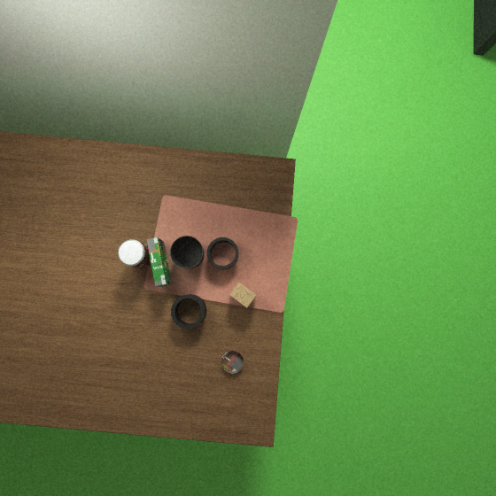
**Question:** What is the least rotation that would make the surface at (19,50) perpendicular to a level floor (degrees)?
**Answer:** Roughly 0 deg

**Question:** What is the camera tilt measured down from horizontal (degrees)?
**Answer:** Roughly 83 deg

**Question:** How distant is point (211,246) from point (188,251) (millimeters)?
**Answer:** Roughly 88 mm

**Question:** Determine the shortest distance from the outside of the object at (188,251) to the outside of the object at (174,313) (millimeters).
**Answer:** Roughly 74 mm

